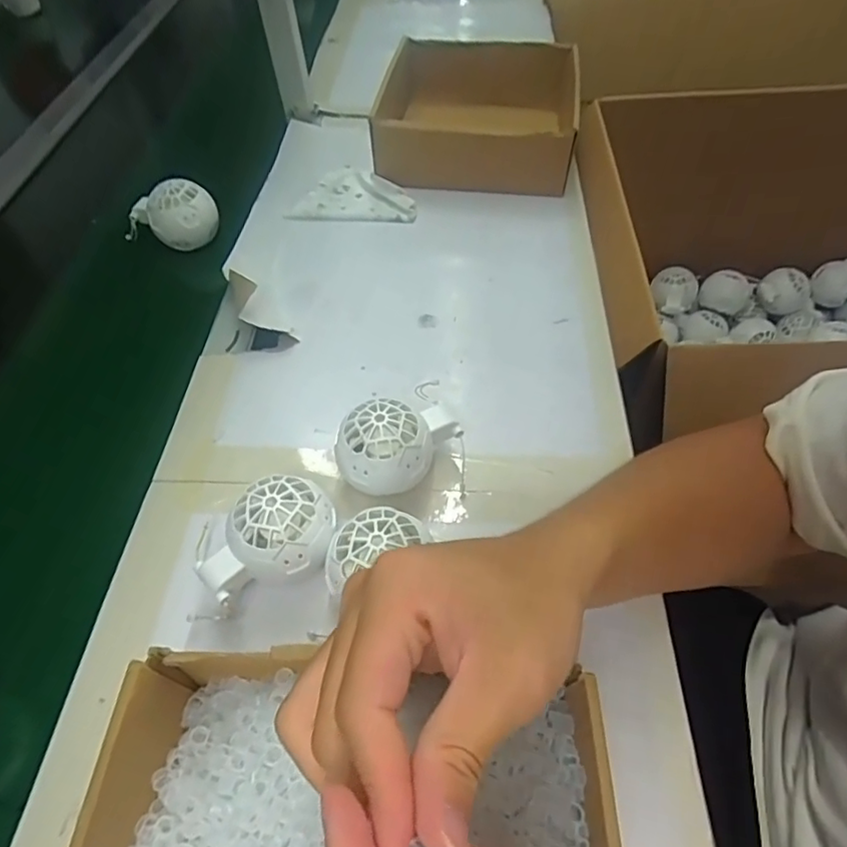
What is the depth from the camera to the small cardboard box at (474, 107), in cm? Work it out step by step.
Edges: (368, 120), (579, 119)
Physical size parallel to the image plane ≈ 23.8 cm
Size in the image = √((579 - 368)² + (120 - 119)²) = 211 px
Focal length ≈ 570 px
Depth = focal length × physical size / size in the image = 570 × 23.8 / 211 = 64.3 cm
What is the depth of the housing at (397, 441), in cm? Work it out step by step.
Edges: (337, 432), (462, 432)
Physical size parallel to the image plane ≈ 8.2 cm
Size in the image = 462 - 337 = 125 px
Depth = focal length × physical size / size in the image = 570 × 8.2 / 125 = 37.4 cm
